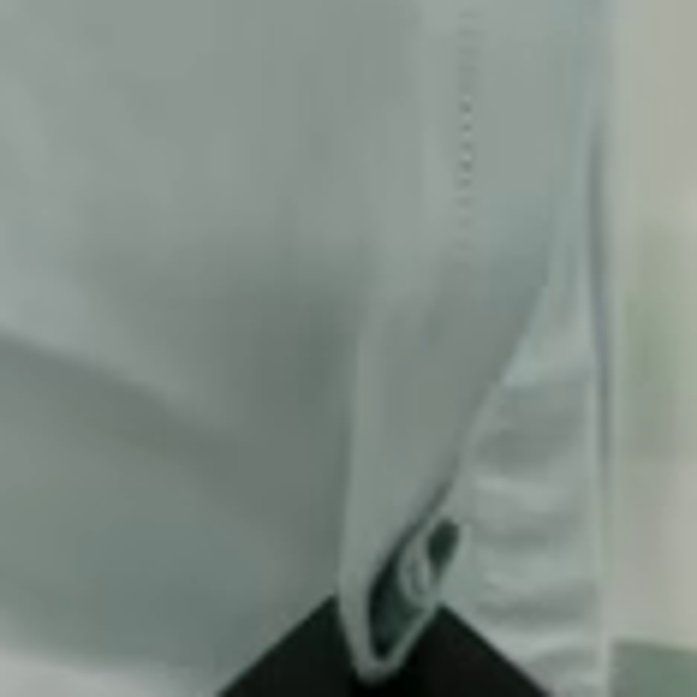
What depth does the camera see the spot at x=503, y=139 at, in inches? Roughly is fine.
around 8 inches
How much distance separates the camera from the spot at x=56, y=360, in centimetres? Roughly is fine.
around 25 centimetres
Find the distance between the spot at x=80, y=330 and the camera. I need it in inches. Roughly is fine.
around 10 inches
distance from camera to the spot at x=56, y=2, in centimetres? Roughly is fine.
around 21 centimetres
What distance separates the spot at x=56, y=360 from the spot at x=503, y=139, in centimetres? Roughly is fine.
around 10 centimetres
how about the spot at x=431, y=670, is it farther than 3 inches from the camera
yes
